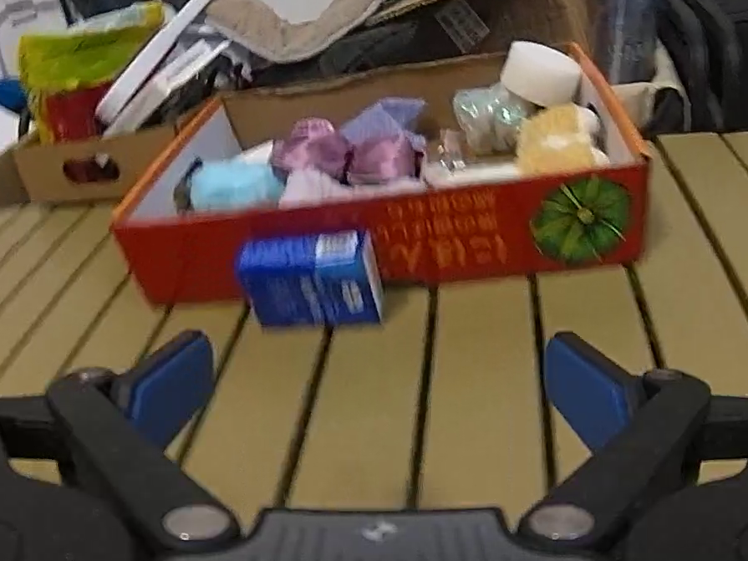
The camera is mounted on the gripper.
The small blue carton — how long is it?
3.0in.
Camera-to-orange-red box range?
13.0in.
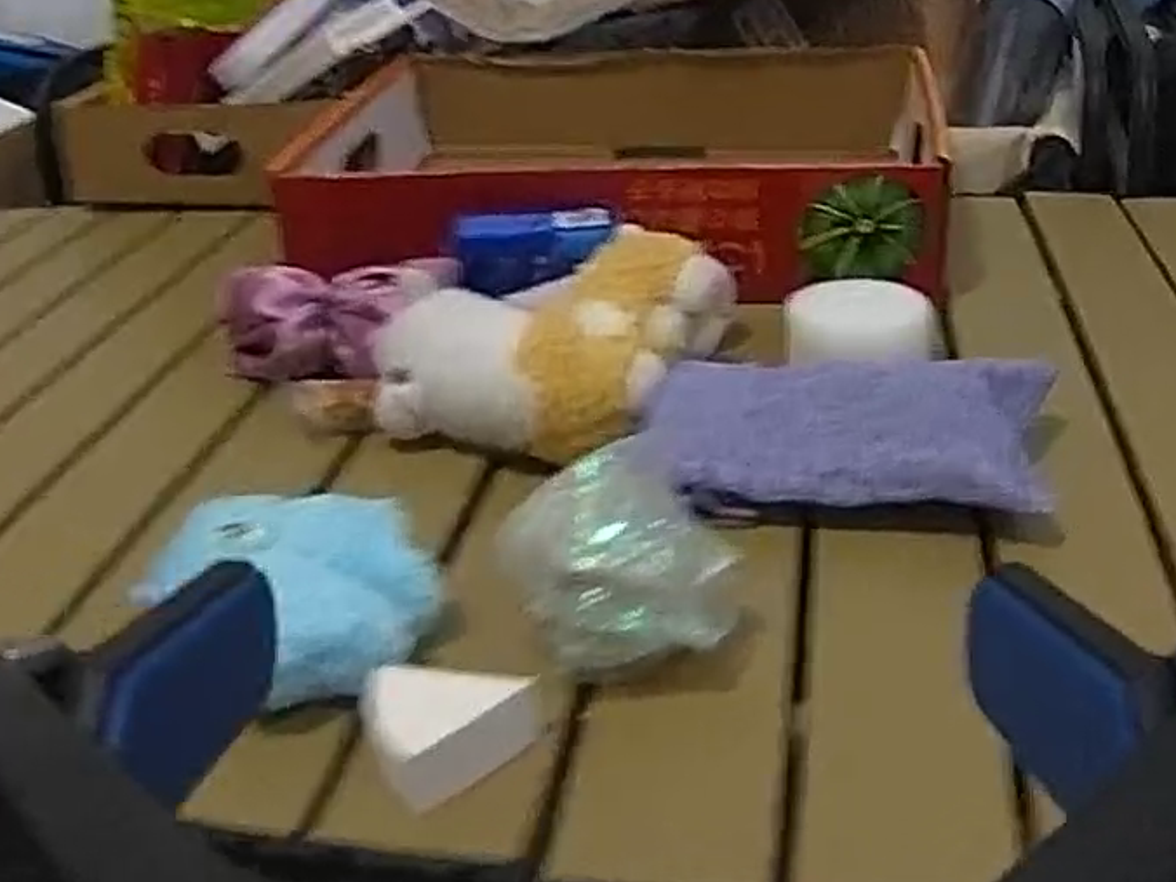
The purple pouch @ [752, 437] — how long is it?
5.0in.
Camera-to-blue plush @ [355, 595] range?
13.6in.
